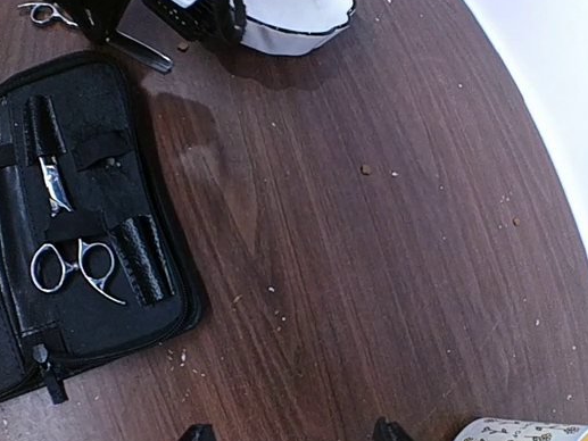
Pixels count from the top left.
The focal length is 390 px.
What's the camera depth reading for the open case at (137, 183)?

237 millimeters

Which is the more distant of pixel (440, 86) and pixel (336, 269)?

pixel (440, 86)

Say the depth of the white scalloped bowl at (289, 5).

345 millimeters

